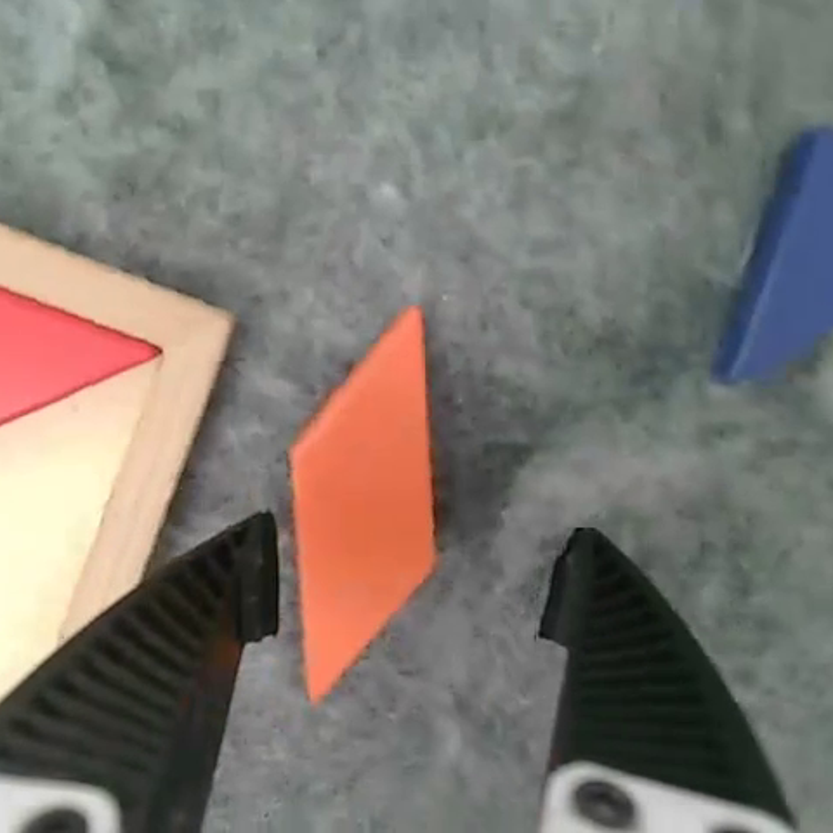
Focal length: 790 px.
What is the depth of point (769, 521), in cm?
15.6
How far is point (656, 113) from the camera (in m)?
0.143
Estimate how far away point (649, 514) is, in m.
0.154
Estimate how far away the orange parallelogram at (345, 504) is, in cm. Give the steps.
True size ≈ 2.6 cm
Opposite edges: (292, 507), (432, 500)
Apparent size = √((432 − 292)² + (507 − 500)²) = 140 px
Distance = focal length × true size / apparent size = 790 × 2.6 / 140 = 14.7 cm
